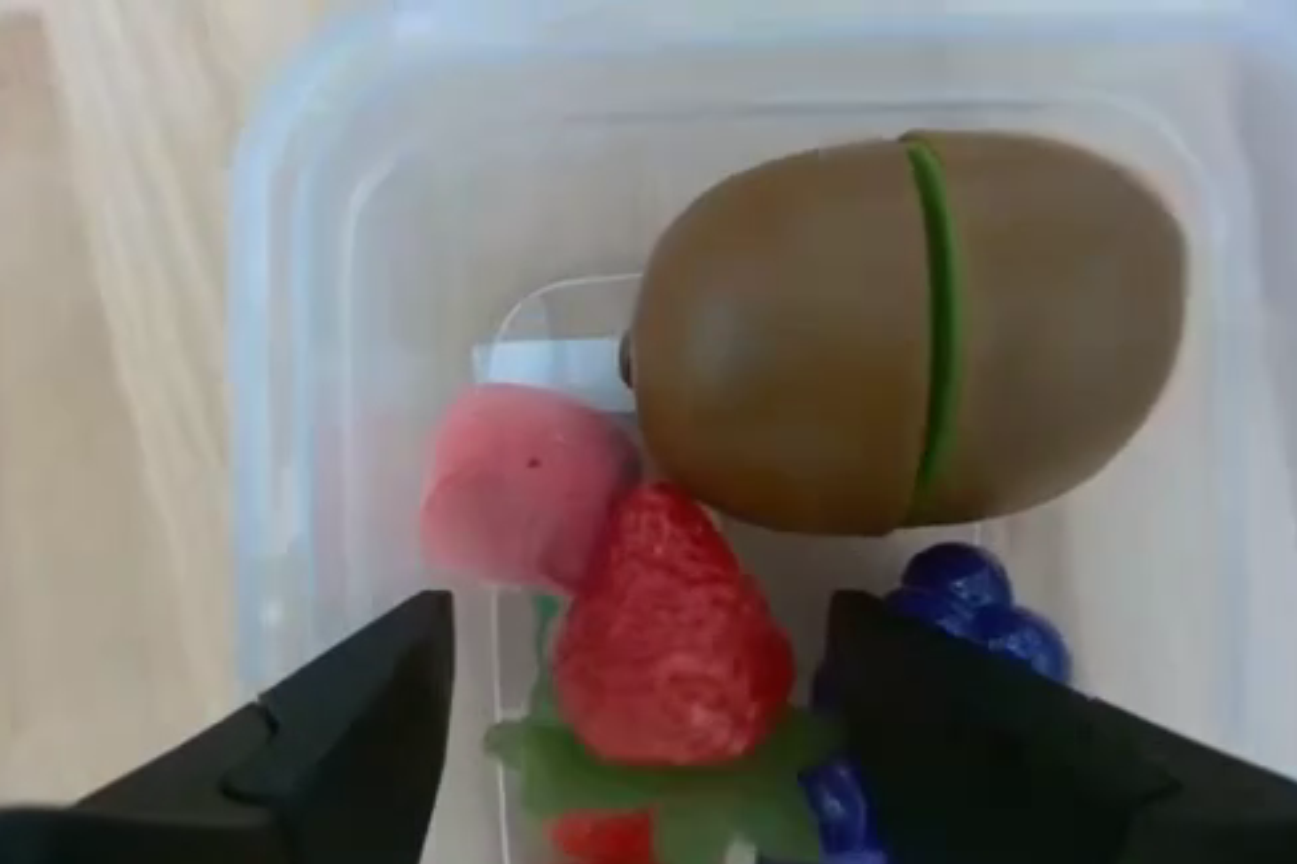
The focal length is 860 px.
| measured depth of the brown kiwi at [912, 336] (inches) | 4 |
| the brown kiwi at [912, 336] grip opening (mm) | 65 |
